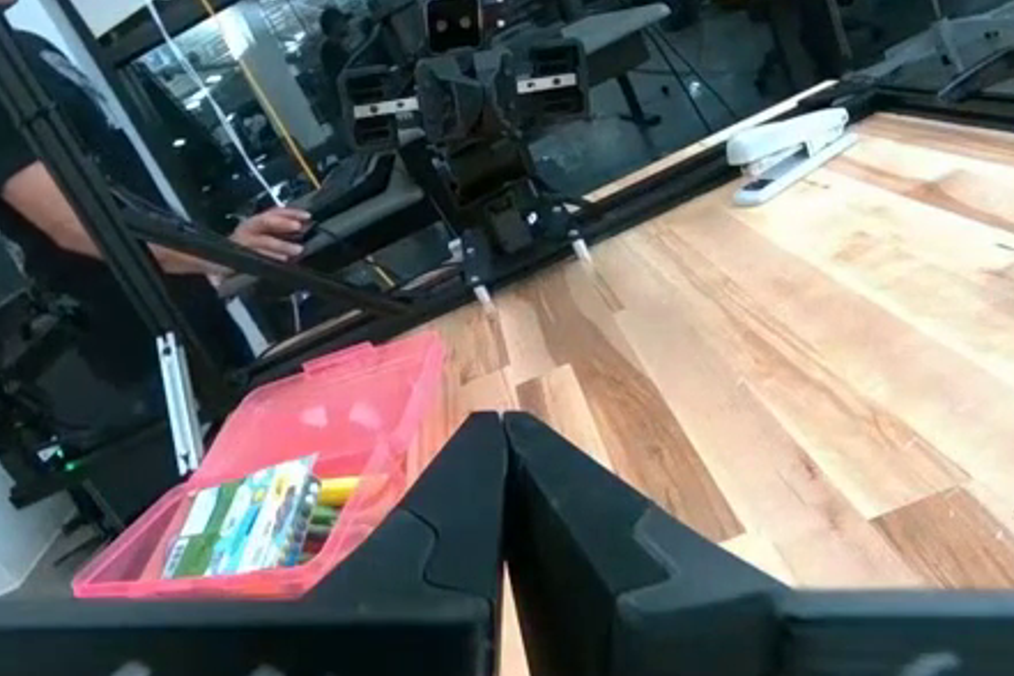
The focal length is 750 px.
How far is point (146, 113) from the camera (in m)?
3.745
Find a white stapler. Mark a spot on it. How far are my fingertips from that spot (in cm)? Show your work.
Where the fingertips would meet: at (508, 440), depth ≈ 10.9 cm
White stapler: at (782, 150), depth ≈ 65.8 cm
Ahead = object depth − fingertip depth = 65.8 − 10.9 = 54.9 cm
Right of the fingertips ≈ 29.7 cm
Down from the fingertips ≈ -16.2 cm
Distance = √(ahead² + right² + down²) = √(54.9² + 29.7² + (-16.2)²) = 64.5 cm
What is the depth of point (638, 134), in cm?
351.4
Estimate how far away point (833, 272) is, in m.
0.491
